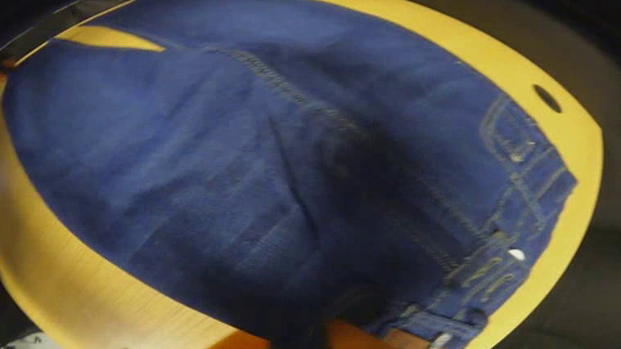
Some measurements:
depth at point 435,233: 5.1 in
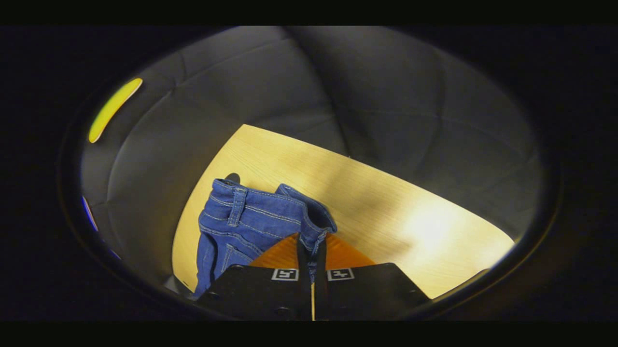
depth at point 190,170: 10.2 in
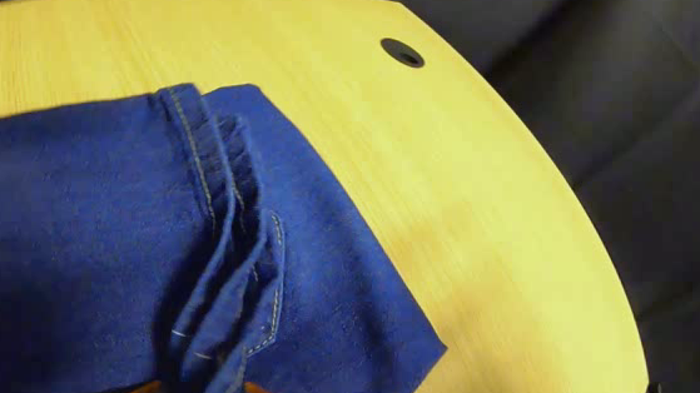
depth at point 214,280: 5.8 in
